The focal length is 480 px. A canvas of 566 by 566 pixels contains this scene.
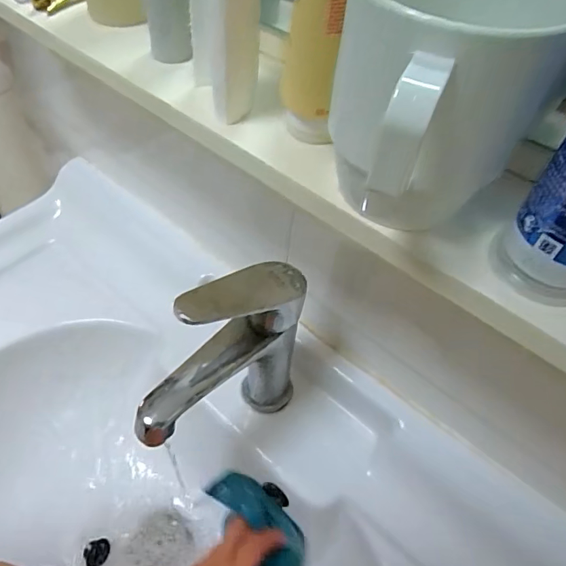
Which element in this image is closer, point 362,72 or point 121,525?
point 362,72

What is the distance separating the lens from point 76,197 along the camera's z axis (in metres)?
0.64

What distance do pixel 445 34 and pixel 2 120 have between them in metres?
1.21

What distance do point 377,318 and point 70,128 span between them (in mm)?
508

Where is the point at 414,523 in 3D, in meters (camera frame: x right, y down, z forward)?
(0.121, 0.221, 0.455)

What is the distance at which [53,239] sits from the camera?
2.091ft

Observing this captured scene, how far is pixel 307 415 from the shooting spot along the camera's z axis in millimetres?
512

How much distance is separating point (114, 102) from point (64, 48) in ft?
1.07

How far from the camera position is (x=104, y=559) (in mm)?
525

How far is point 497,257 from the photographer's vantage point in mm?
217

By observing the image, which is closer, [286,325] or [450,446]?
[286,325]

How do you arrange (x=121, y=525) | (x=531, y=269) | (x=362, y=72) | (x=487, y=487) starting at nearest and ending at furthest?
(x=362, y=72)
(x=531, y=269)
(x=487, y=487)
(x=121, y=525)

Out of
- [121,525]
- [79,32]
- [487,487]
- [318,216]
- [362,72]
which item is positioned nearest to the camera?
[362,72]

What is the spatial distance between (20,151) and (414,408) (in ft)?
3.66

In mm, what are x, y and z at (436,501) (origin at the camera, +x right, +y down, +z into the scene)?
(141, 200, 454)

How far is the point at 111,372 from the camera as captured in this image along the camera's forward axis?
585mm

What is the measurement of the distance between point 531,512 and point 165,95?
0.44 meters

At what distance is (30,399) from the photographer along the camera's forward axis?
564 millimetres

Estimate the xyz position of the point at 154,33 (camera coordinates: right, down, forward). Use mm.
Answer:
(-90, -174, 322)

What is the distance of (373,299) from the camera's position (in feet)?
1.41

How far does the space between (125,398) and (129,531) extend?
14.5cm

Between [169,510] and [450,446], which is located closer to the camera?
[450,446]

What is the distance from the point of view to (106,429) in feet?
1.92
